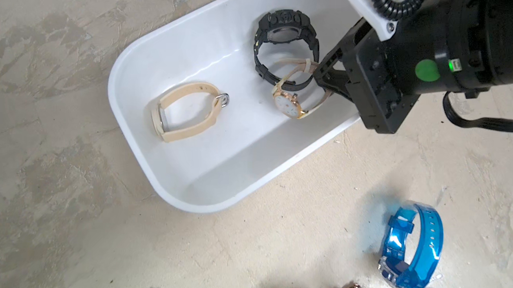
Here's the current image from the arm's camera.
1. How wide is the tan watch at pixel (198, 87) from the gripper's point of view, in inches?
3.0
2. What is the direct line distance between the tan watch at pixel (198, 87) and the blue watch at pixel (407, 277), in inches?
10.5
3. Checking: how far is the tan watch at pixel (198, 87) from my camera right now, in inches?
11.3
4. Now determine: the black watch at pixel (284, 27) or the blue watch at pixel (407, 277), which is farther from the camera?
black watch
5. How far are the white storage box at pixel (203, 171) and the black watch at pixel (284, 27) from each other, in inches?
6.6
